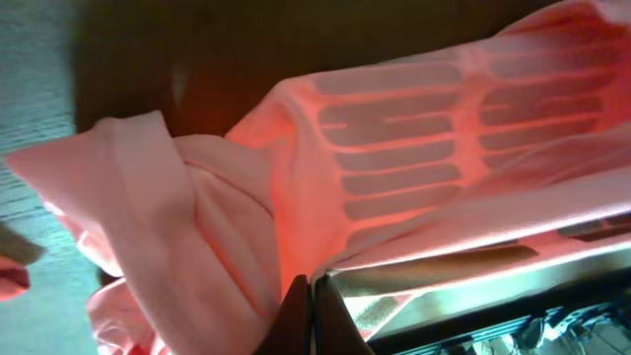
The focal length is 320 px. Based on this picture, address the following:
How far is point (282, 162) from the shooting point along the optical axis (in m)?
0.165

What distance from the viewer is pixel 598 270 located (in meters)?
0.388

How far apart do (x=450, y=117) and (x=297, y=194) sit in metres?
0.091

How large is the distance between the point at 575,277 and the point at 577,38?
0.349 m

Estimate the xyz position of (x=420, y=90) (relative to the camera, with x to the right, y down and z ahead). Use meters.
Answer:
(0.052, -0.044, 0.160)

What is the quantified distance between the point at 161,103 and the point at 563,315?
51.1 cm

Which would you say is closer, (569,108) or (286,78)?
(286,78)

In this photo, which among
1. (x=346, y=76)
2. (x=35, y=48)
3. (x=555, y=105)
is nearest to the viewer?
(x=35, y=48)

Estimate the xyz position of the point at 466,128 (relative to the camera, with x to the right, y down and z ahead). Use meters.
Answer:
(0.082, -0.027, 0.174)

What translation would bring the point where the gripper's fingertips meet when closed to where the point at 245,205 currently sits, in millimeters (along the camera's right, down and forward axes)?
(-36, -20, 70)

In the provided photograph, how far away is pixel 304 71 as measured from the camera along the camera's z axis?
0.139 m

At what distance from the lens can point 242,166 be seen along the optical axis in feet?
0.529

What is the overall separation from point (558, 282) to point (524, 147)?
0.311m

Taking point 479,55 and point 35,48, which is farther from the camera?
point 479,55

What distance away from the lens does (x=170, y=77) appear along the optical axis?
0.417 feet

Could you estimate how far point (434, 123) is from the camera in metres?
0.171

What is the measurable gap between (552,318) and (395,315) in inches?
9.11

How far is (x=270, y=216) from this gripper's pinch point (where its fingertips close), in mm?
80

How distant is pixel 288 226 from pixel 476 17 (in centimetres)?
13.3

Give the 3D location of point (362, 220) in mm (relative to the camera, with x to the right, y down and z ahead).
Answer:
(25, 23, 175)

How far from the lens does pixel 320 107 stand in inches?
6.05

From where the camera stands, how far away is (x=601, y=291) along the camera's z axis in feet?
1.360

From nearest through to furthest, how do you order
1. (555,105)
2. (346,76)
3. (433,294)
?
(346,76)
(555,105)
(433,294)

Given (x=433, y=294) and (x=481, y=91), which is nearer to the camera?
(x=481, y=91)

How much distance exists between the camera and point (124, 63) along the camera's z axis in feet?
0.393

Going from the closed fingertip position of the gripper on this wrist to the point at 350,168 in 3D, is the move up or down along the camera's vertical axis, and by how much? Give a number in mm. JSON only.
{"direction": "up", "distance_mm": 39}

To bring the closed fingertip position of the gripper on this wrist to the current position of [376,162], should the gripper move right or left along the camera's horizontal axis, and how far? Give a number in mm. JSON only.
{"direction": "right", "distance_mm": 33}
